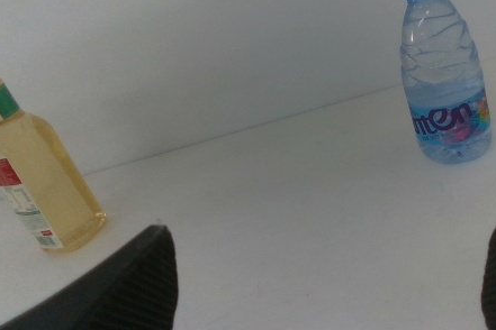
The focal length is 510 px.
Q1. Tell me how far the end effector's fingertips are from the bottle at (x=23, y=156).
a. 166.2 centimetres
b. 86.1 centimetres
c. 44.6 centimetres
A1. c

